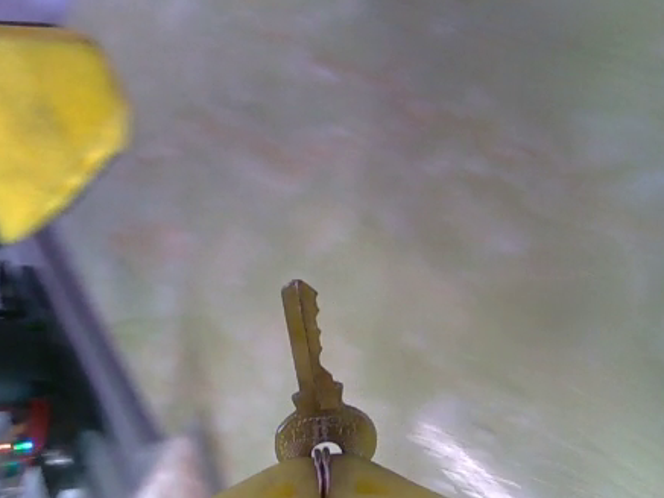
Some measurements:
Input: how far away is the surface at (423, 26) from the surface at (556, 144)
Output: I get 8 centimeters.
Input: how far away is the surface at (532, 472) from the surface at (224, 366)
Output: I get 15 centimeters.
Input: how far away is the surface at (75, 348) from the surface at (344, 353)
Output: I get 23 centimeters.
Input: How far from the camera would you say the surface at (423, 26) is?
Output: Close to 23 centimeters.
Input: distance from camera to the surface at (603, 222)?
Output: Around 16 centimeters.
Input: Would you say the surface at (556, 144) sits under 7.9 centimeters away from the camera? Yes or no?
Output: no
